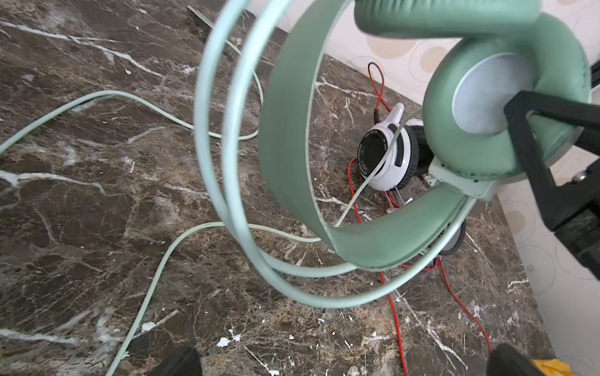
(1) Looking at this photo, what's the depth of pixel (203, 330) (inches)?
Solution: 11.1 in
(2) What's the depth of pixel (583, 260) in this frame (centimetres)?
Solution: 11.4 cm
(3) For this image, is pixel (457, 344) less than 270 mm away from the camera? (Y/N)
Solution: N
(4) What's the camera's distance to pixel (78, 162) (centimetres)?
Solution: 30.6 cm
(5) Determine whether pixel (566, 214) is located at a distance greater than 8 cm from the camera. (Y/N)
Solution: Y
